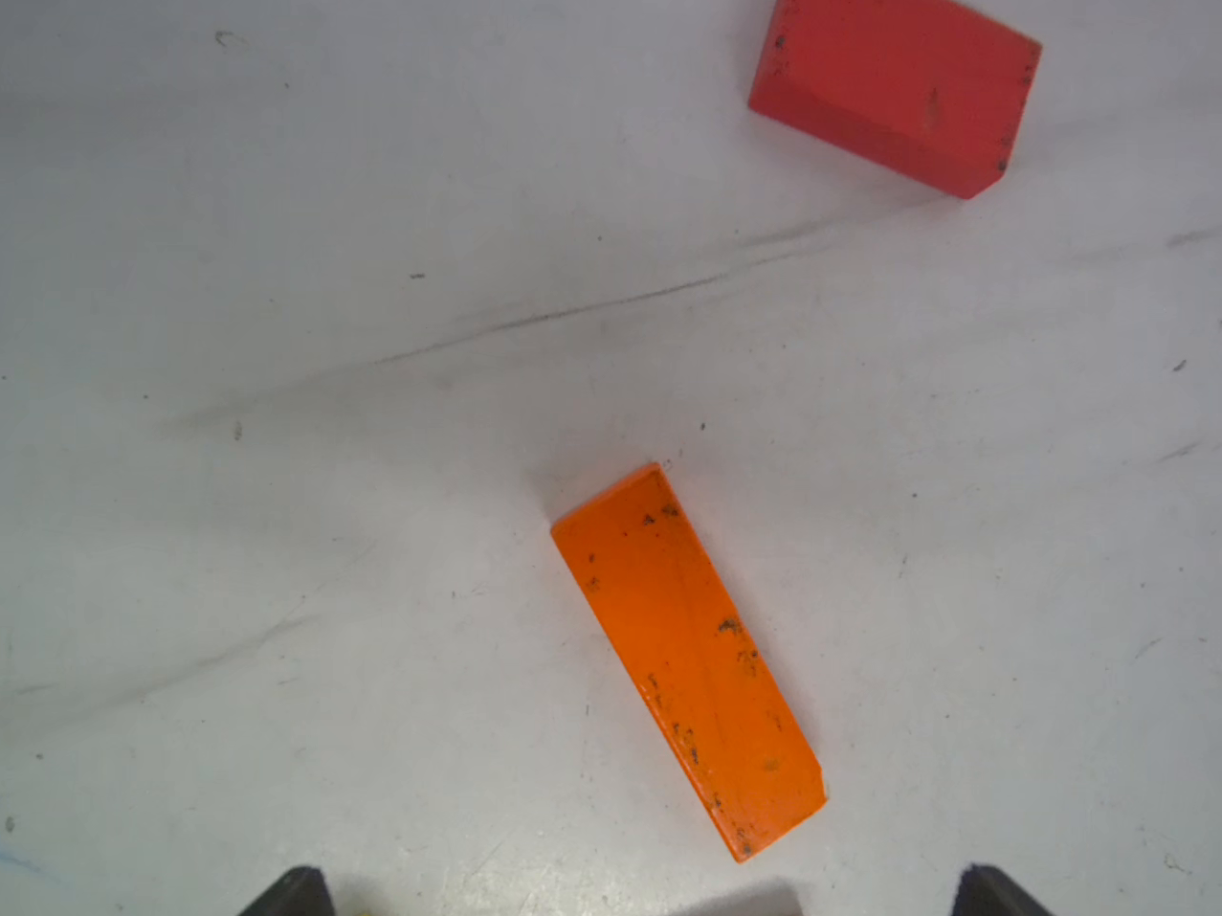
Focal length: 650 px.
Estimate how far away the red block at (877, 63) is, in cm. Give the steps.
Physical size ≈ 6.0 cm
Edges: (773, 18), (1019, 124)
Size in the image = sqrt((1019 - 773)^2 + (124 - 18)^2) = 268 px
Distance from the camera = focal length * physical size / size in the image = 650 * 6.0 / 268 = 14.6 cm
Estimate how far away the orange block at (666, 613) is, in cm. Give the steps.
Physical size ≈ 8.7 cm
Edges: (601, 494), (786, 831)
Size in the image = sqrt((786 - 601)^2 + (831 - 494)^2) = 384 px
Distance from the camera = focal length * physical size / size in the image = 650 * 8.7 / 384 = 14.7 cm
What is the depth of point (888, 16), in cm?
14.0
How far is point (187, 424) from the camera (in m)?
0.143
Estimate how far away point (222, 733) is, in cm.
15.0
